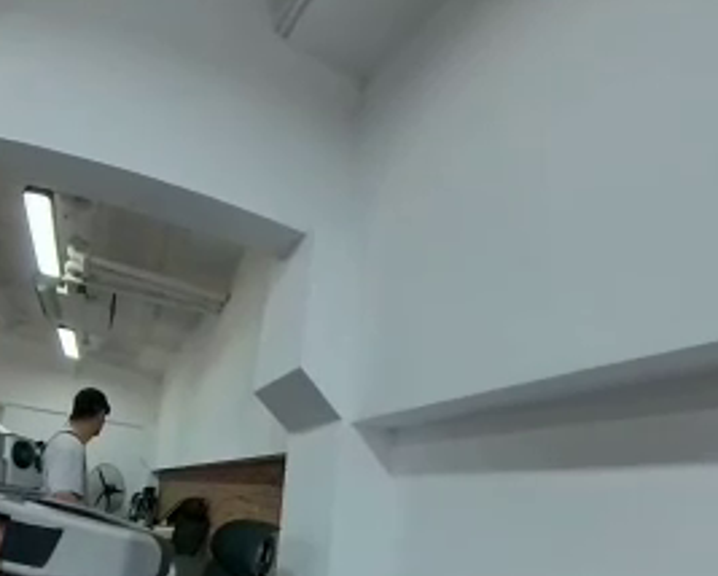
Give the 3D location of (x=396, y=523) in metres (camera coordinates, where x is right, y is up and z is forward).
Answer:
(0.123, -0.692, 1.074)

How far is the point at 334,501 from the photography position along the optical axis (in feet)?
3.481

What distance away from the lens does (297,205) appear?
154.3 centimetres

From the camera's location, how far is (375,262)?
1394 millimetres

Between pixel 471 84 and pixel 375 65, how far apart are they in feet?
2.962

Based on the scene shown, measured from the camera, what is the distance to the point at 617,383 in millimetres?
696

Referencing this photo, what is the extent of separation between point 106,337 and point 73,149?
4.869m

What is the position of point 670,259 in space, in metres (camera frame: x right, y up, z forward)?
(0.494, 0.078, 0.597)

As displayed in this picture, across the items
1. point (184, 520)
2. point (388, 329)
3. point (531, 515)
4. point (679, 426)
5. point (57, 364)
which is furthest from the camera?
point (57, 364)

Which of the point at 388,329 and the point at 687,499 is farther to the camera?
the point at 388,329

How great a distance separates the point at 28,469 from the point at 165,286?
11.278 feet

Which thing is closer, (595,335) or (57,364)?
(595,335)

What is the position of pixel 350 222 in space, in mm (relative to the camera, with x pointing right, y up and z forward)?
(-29, 241, 1553)

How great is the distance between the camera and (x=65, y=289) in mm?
3383

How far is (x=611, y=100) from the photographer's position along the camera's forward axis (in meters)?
0.812

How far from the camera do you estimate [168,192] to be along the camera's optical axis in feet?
4.427

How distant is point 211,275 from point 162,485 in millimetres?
3445

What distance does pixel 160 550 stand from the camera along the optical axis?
0.153 meters

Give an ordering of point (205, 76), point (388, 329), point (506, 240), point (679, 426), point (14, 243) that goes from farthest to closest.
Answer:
point (14, 243)
point (205, 76)
point (388, 329)
point (506, 240)
point (679, 426)

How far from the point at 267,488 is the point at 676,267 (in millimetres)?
2117

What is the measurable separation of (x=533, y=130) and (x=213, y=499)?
3.183 metres

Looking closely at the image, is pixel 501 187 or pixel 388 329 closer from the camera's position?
pixel 501 187

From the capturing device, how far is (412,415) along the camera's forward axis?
1040mm
